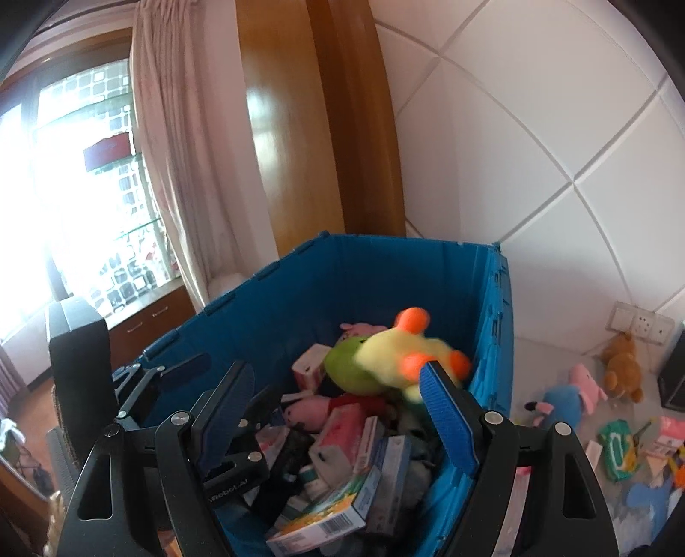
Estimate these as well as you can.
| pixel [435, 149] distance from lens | 540 mm |
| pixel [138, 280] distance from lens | 1177 mm |
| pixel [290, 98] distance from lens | 529 mm |
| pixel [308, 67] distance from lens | 455 mm |
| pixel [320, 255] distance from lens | 581 mm |
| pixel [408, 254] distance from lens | 542 mm |
